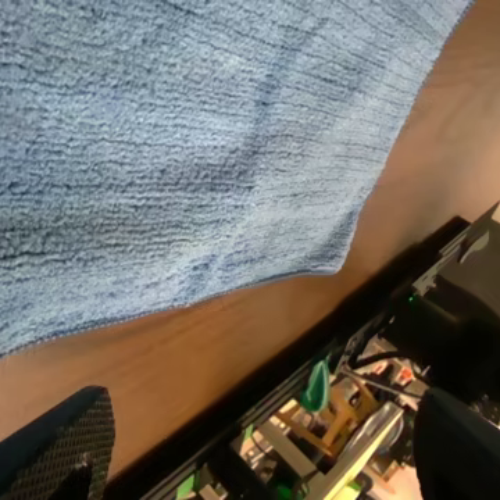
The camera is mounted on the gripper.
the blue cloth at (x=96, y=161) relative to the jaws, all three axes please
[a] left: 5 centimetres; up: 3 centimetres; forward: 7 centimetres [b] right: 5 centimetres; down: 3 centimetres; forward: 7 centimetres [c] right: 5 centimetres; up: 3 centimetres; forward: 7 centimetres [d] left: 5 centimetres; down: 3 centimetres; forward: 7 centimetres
[a] left: 5 centimetres; up: 3 centimetres; forward: 7 centimetres
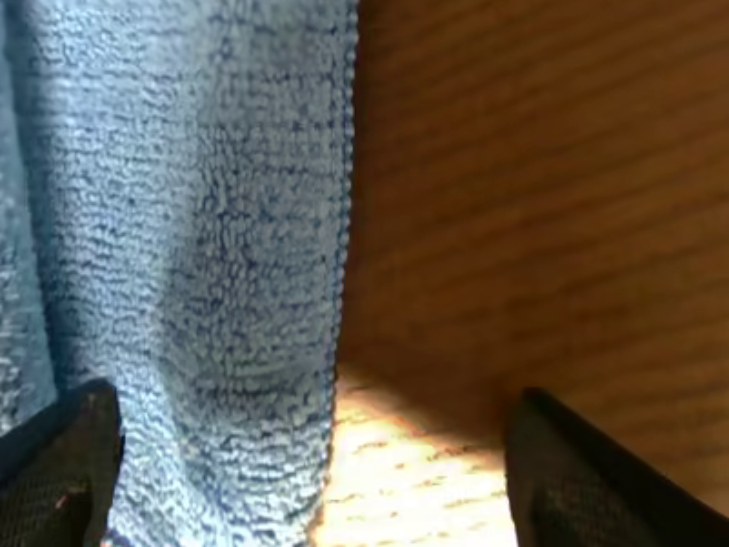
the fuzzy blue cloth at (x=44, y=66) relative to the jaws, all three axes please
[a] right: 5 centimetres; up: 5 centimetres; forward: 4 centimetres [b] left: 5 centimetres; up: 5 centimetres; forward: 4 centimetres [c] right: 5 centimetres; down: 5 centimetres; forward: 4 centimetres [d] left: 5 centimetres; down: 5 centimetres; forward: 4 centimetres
[b] left: 5 centimetres; up: 5 centimetres; forward: 4 centimetres
